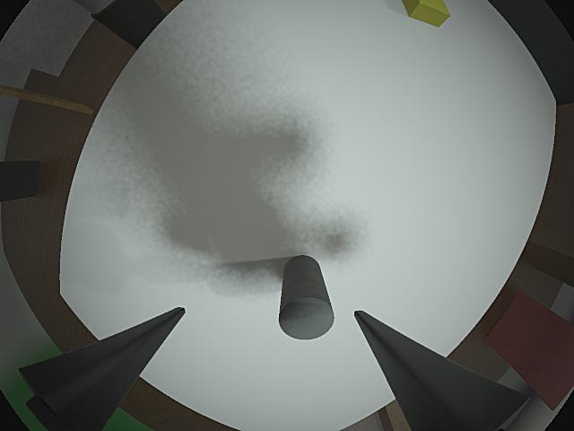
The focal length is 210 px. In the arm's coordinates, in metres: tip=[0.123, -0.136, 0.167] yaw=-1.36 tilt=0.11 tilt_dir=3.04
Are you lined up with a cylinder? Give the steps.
Cylinder: pixel (304, 300)
Going straight down, the gripper lands at: (277, 262)
Offset right in the picture ≈ 0.018 m
Offset up in the picture ≈ 0.004 m
Picture right, in the arm's axes = (cos(yaw), sin(yaw)) = (cos(-1.36), sin(-1.36)) = (0.209, -0.978)
Picture up, in the arm's axes = (-sin(yaw), cos(yaw)) = (0.978, 0.209)
Move = offset right × picture right + offset up × picture up = 0.018 × (0.209, -0.978) + 0.004 × (0.978, 0.209) = (0.008, -0.017) m
New position = tip + move = (0.123, -0.136) + (0.008, -0.017) = (0.131, -0.153) m
Distance to move = √(0.008² + (-0.017)²) = 0.019 m
Lined up (within 0.02 m)? 0.019 < 0.02, so yes
